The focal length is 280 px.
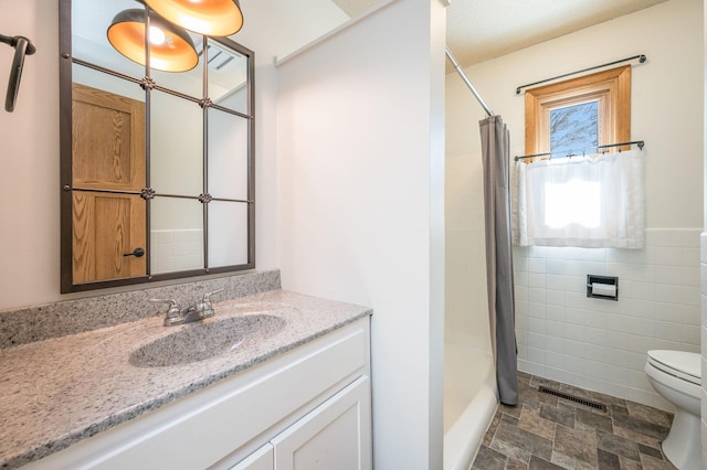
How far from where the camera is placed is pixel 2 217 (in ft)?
2.62

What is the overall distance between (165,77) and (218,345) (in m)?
1.06

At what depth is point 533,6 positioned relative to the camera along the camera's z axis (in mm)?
1794

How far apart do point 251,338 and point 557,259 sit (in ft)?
7.20

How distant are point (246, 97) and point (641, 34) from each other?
2503mm

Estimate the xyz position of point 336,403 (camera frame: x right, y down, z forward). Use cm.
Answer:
(-6, 57, 95)

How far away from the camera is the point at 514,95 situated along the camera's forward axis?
2.27m

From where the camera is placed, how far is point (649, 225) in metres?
1.81

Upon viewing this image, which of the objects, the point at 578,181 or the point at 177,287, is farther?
the point at 578,181

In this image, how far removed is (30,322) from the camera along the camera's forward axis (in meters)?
0.82

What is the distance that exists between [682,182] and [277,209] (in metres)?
2.42

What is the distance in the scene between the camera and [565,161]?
199cm

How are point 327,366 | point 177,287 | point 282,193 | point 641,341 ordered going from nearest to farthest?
point 327,366
point 177,287
point 282,193
point 641,341

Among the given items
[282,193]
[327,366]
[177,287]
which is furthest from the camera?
[282,193]

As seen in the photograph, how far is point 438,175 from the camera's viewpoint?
1.02 meters

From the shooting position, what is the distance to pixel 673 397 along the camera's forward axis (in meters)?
1.42

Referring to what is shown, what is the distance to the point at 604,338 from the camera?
6.42 feet

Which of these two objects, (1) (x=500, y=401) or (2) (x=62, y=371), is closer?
(2) (x=62, y=371)

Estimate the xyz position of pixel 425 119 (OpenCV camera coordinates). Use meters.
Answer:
(0.25, -0.40, 0.98)

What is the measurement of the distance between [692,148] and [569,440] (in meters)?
1.86

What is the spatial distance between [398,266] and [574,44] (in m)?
2.29

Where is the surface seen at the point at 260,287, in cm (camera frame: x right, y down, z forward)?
(-47, 26, 140)
